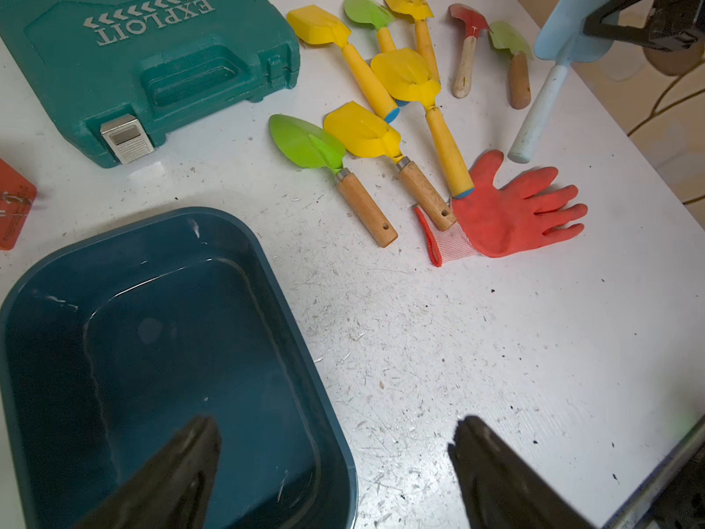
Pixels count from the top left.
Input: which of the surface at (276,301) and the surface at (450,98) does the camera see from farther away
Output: surface at (450,98)
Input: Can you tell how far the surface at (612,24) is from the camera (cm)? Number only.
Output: 31.4
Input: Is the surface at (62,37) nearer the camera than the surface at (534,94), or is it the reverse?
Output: surface at (62,37)
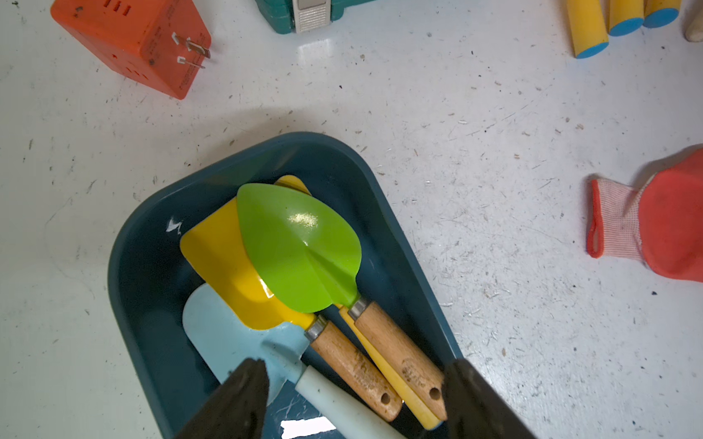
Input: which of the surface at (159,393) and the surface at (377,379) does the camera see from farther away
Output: surface at (377,379)
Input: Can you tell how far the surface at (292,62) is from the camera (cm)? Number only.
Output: 25.1
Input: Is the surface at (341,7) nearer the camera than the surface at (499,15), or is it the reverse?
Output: surface at (341,7)
